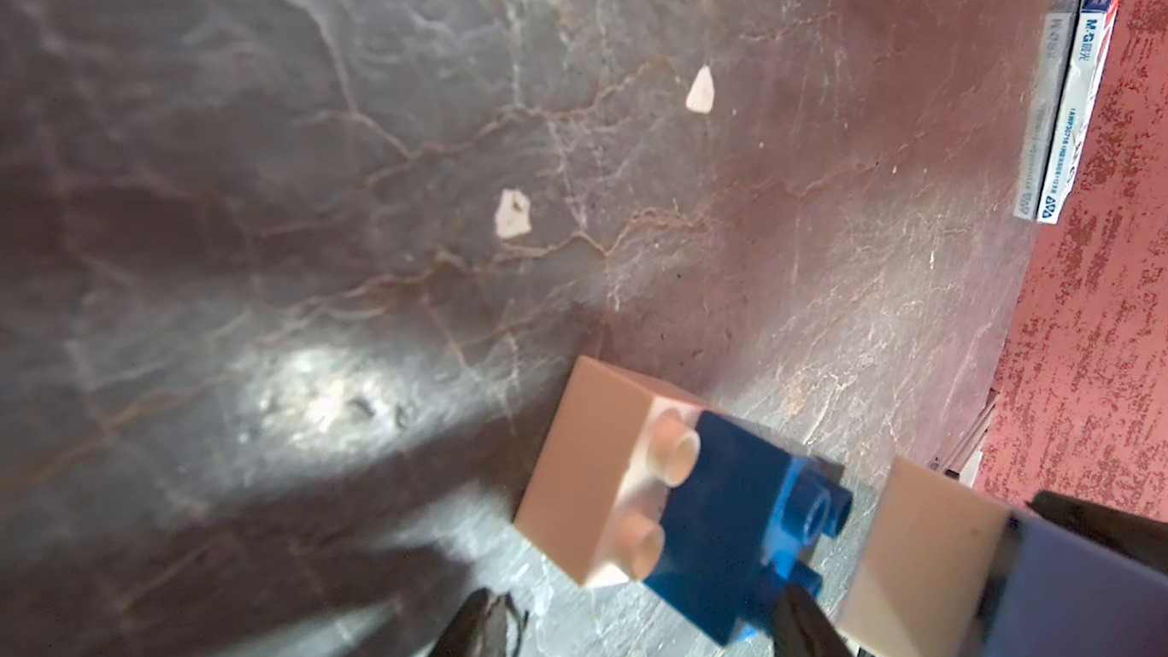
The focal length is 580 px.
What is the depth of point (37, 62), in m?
0.047
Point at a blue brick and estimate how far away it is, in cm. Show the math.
Pixel: (754, 508)
Edges: (708, 635), (780, 449)
Apparent size = √((780 - 708)² + (635 - 449)²) = 199 px
Actual size ≈ 3.3 cm
Depth = focal length · actual size / apparent size = 580 · 3.3 / 199 = 9.6 cm
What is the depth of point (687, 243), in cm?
12.3
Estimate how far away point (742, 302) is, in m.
0.148
